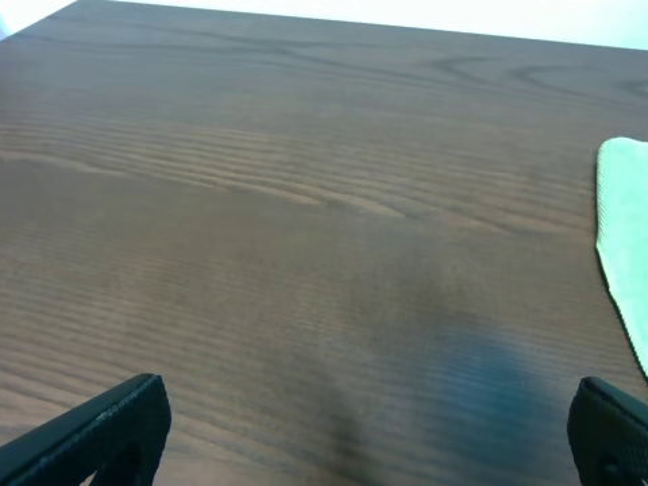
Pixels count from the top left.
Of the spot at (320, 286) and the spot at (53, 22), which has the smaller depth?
The spot at (320, 286)

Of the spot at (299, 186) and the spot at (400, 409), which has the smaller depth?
The spot at (400, 409)

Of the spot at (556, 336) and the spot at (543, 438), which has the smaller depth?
The spot at (543, 438)

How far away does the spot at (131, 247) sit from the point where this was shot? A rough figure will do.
31 cm

